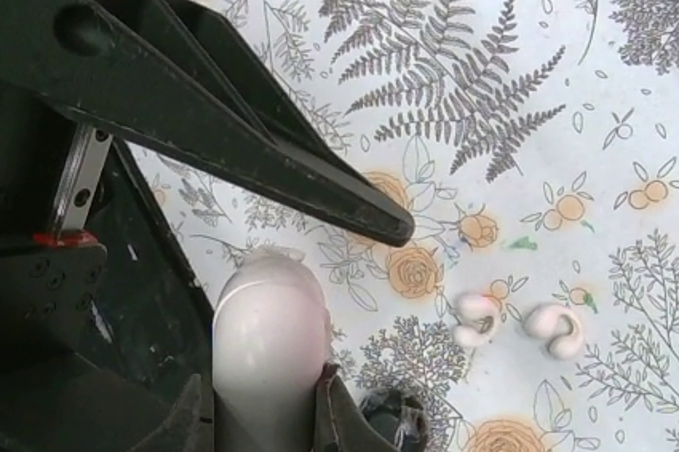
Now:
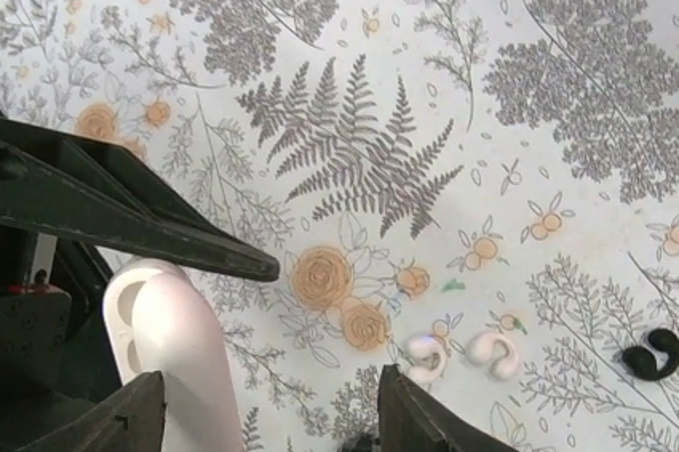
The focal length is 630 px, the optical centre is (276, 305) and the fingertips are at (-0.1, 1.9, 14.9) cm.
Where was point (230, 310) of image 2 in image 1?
[263, 227]
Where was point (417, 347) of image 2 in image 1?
[469, 306]
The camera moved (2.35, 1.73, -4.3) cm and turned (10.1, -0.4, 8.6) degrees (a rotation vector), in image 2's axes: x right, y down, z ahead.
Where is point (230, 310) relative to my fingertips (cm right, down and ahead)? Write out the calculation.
Match in image 1: (263, 227)
Lens distortion: small
Corrected for the turn = (263, 227) rotated by (-10.1, 0.4, -8.6) degrees = (264, 341)
Shift in x = 264 − 230 = 34 px
Pixels from centre = 264 − 276 = -12 px
Depth = (focal length × move right − pixels from centre × move ahead) / shift = (630 × 2.35 − (-12) × (-4.3)) / 34 = (1480.5 − 51.6) / 34 = 1428.9 / 34 = 42.0 cm
Right of the camera = (x − centre x) × depth / focal length = (230 − 276) × 42.0 / 630 = -3.1 cm
Down from the camera = (y − centre y) × depth / focal length = (310 − 305) × 42.0 / 630 = 0.3 cm
Offset = (right, down, depth) − fingertips = (-3.1, 0.3, 42.0) − (-0.1, 1.9, 14.9) = (-3.0, -1.6, 27.1) cm
Between the fingers? no
